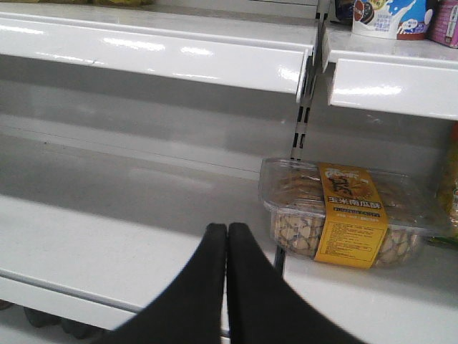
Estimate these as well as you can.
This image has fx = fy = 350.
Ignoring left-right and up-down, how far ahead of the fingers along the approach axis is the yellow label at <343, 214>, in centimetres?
28.2
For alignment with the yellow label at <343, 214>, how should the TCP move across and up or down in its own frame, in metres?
0.145 to the right, 0.147 down
